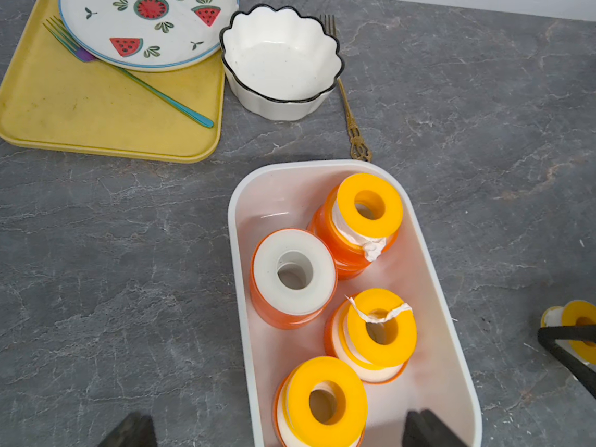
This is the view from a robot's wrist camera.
The lateral move that lines the hand up with the yellow-flanged spool at 578,314 is 12 in to the right.
Laterally, the yellow tray at 67,103 lies away from the gripper tips by 9 in to the left.
Along the gripper's pointing direction, the yellow tray at 67,103 lies ahead of the fingertips by 13 in.
To be level with the yellow-flanged spool at 578,314, the gripper must still advance 8 in.
